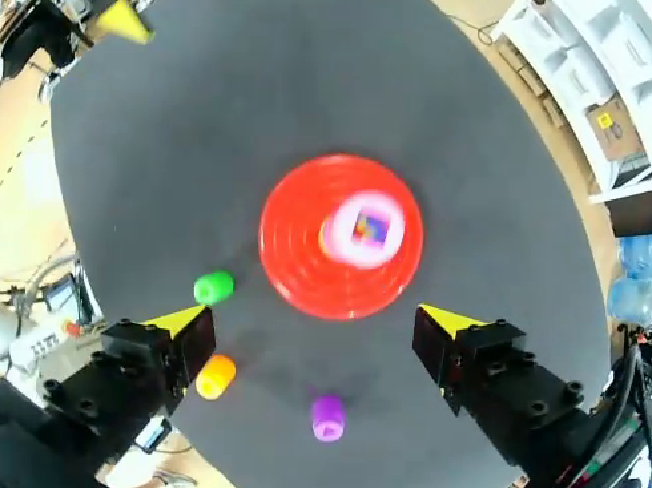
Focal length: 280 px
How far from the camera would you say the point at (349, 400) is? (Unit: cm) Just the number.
29.5
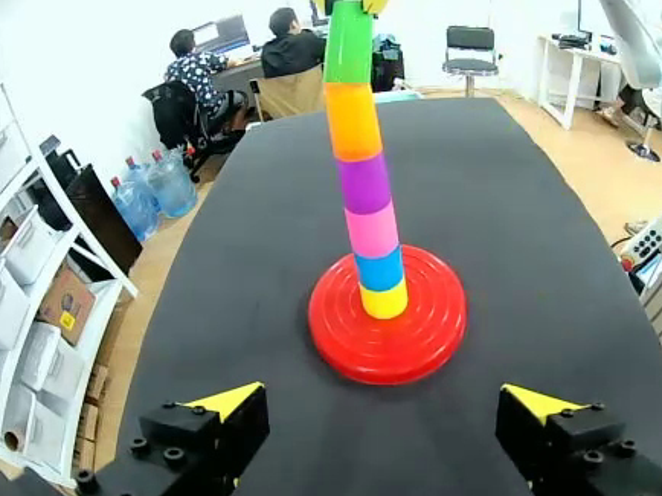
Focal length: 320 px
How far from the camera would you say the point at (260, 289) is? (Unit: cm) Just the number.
41.4
